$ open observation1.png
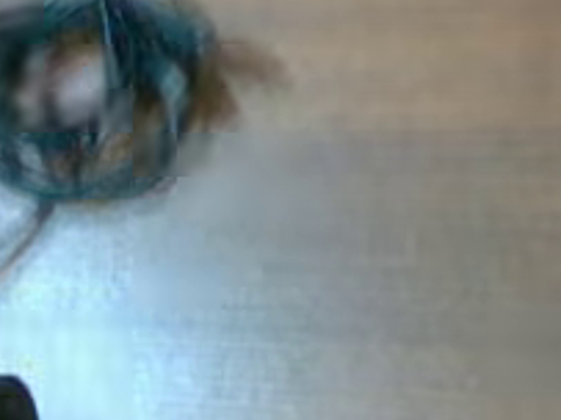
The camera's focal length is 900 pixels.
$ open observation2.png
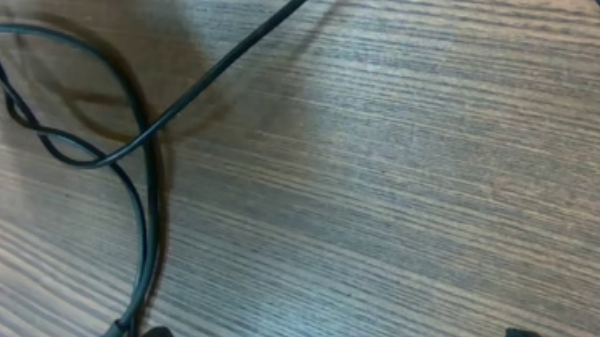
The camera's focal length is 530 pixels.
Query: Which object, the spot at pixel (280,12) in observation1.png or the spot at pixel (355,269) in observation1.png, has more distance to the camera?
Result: spot at pixel (280,12) in observation1.png
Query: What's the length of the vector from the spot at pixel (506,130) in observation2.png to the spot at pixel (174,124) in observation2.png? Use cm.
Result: 13.4
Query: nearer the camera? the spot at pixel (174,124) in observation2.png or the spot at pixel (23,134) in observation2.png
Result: spot at pixel (174,124) in observation2.png
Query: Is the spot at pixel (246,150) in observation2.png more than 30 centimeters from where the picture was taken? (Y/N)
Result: N
